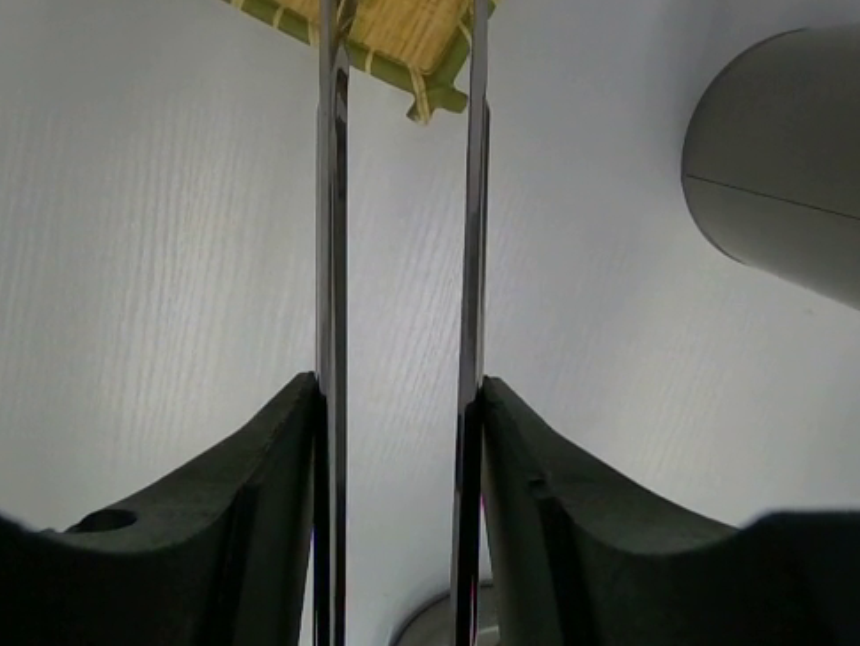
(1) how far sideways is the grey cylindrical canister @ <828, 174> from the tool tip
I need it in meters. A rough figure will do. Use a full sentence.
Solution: The TCP must translate sideways to align with the grey cylindrical canister @ <828, 174>, by 0.13 m to the right.
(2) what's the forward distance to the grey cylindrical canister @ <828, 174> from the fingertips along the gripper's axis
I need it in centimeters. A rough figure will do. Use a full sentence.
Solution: Moving straight along its axis, the tool tip reaches the level of the grey cylindrical canister @ <828, 174> after 9 cm.
